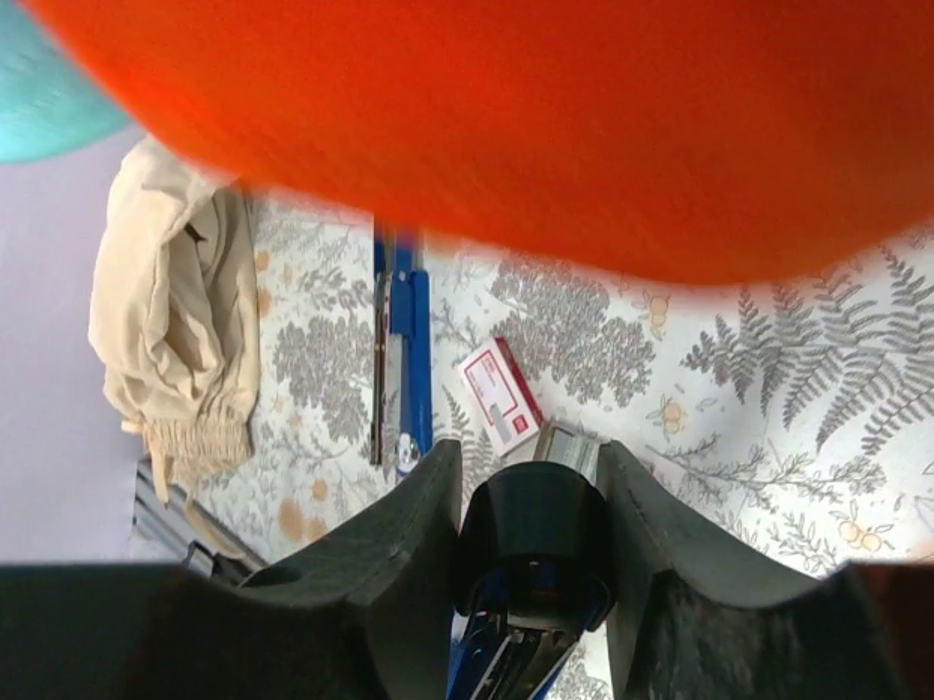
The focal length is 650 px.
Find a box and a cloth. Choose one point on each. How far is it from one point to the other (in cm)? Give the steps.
Box: pixel (509, 416), depth ≈ 41.5 cm
Cloth: pixel (173, 326), depth ≈ 56.2 cm
Offset across the image ≈ 30.7 cm
Depth offset = 56.2 - 41.5 = 14.7 cm
Straight-line distance = √(offset across the image² + depth offset²) = √(30.7² + 14.7²) = 34.0 cm
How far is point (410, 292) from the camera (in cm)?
46.4
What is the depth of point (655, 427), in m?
0.37
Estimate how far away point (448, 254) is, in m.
0.46
